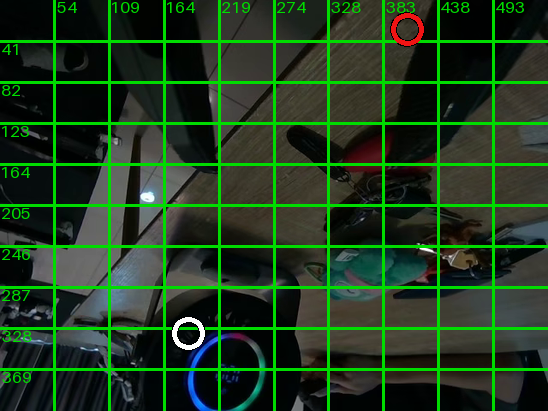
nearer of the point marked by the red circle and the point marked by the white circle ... the point marked by the red circle
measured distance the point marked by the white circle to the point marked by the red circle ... 0.240 m
